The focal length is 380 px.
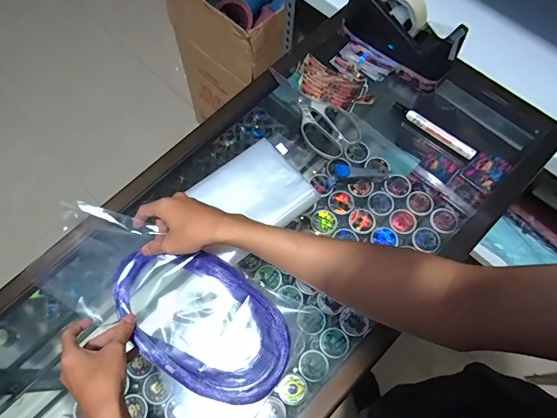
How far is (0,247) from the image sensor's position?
2250 mm

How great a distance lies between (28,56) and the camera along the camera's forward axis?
7.448 feet

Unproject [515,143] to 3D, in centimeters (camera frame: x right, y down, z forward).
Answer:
(44.3, -12.2, 76.0)

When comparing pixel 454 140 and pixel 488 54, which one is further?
pixel 488 54

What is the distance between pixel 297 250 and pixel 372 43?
1.466 ft

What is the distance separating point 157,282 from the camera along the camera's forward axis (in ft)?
1.640

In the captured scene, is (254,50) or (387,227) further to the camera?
(254,50)

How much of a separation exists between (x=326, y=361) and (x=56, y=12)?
2.319 meters

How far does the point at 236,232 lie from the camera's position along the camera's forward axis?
0.417 m

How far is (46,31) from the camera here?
214.7 cm

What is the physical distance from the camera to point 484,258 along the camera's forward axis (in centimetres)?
106.9

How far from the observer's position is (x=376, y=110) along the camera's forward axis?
0.950 m

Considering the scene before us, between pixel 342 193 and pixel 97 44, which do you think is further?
pixel 97 44

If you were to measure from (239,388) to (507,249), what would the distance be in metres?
0.878

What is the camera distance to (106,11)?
1.920 meters

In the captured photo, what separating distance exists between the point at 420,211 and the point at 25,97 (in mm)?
2604

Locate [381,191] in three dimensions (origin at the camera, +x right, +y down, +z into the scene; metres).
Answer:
(0.221, -0.036, 0.841)

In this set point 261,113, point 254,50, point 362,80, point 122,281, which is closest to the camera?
point 122,281

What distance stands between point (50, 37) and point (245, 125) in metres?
1.760

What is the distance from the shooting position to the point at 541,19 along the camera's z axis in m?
0.987

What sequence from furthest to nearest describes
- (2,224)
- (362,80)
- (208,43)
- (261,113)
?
(2,224)
(261,113)
(208,43)
(362,80)

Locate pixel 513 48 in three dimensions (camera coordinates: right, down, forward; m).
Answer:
(0.471, -0.322, 0.824)

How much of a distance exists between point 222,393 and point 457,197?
29.78 inches
